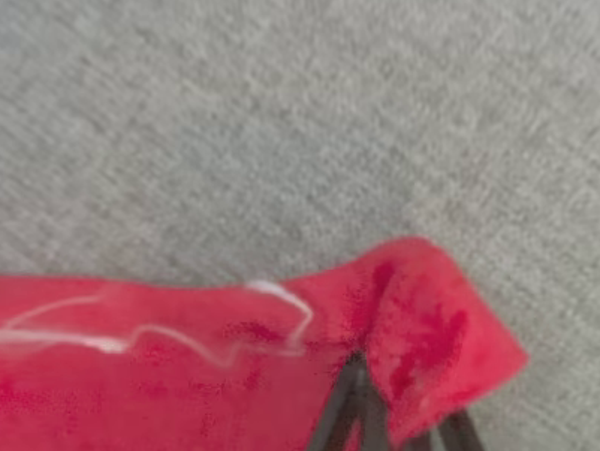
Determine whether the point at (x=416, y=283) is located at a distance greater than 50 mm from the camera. yes
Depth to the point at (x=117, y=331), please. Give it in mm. 103 mm
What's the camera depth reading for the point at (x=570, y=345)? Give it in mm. 101 mm
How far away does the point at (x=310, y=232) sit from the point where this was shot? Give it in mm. 105 mm
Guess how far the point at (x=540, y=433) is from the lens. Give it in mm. 101 mm
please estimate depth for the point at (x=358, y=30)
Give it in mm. 105 mm
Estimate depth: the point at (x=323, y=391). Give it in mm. 98 mm
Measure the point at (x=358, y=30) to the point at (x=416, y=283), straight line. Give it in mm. 37 mm
